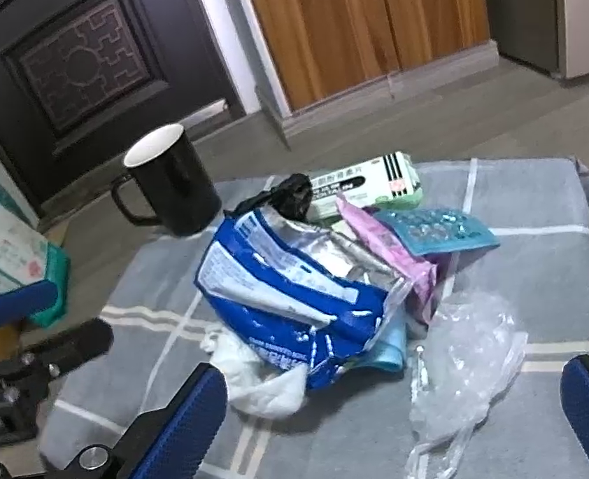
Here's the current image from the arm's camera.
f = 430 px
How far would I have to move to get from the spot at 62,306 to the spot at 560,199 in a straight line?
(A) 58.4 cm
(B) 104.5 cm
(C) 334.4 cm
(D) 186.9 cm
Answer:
B
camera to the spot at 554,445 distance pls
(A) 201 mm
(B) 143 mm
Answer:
A
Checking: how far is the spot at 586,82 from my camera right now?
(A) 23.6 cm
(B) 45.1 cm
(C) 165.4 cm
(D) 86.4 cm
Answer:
D
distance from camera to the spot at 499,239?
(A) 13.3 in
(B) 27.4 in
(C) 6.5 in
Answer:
A
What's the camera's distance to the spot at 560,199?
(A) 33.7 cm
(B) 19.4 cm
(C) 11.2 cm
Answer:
A
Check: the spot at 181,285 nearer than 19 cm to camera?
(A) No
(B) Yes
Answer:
A
